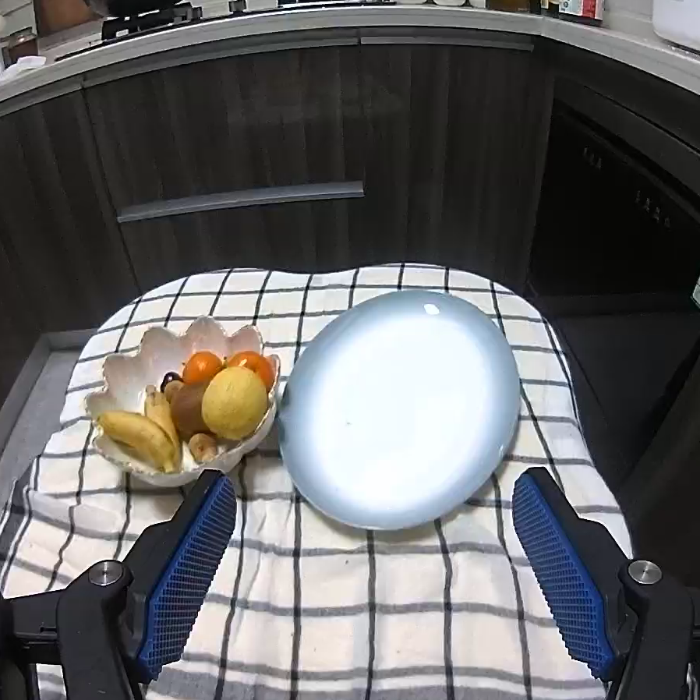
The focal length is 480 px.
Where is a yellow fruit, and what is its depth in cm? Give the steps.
Location: (233, 408)
Opposite edges: (217, 434), (252, 371)
Size in the image = √((252 − 217)² + (434 − 371)²) = 72 px
Real size ≈ 6.1 cm
Depth = focal length × real size / size in the image = 480 × 6.1 / 72 = 40.7 cm
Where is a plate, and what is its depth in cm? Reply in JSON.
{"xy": [397, 411], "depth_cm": 47.3}
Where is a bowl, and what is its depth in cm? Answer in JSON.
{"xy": [164, 351], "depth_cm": 48.7}
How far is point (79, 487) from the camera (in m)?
0.40
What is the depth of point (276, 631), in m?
0.31
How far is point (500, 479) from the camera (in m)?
0.41
